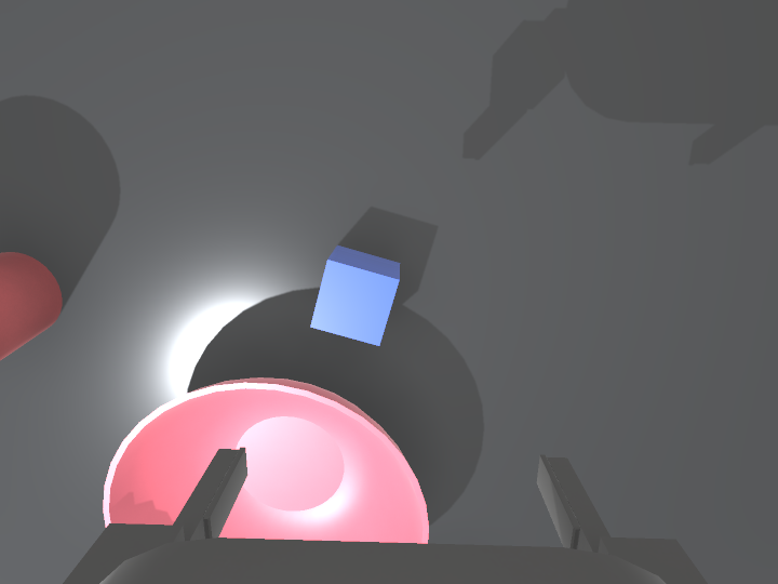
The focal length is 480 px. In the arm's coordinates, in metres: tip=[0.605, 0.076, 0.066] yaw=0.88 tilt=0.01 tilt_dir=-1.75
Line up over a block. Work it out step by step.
Block: pixel (356, 295)
Spot straight below the gripper: (397, 311)
Offset right in the image ~ -0.020 m
Offset up in the image ~ 0.019 m
Image right, in the arm's axes = (cos(yaw), sin(yaw)) = (cos(0.88), sin(0.88)) = (0.637, 0.771)
Image up, in the arm's axes = (-sin(yaw), cos(yaw)) = (-0.771, 0.637)
Move = offset right * image right + offset up * image up = -0.020 * (0.637, 0.771) + 0.019 * (-0.771, 0.637) = (-0.027, -0.003) m
Target = tip + move = (0.605, 0.076) + (-0.027, -0.003) = (0.578, 0.073) m
Distance to move = sqrt((-0.027)**2 + (-0.003)**2) = 0.027 m
Lined up to begin with (within 0.02 m)? 0.027 >= 0.02, so no
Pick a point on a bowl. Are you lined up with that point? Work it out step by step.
Bowl: pixel (287, 462)
Spot straight below the gripper: (397, 311)
Offset right in the image ~ -0.063 m
Offset up in the image ~ -0.095 m
Image right, in the arm's axes = (cos(yaw), sin(yaw)) = (cos(0.88), sin(0.88)) = (0.637, 0.771)
Image up, in the arm's axes = (-sin(yaw), cos(yaw)) = (-0.771, 0.637)
Move = offset right * image right + offset up * image up = -0.063 * (0.637, 0.771) + (-0.095) * (-0.771, 0.637) = (0.033, -0.109) m
Target = tip + move = (0.605, 0.076) + (0.033, -0.109) = (0.638, -0.033) m
Distance to move = sqrt(0.033**2 + (-0.109)**2) = 0.114 m
Lined up (within 0.02 m)? 0.114 >= 0.02, so no
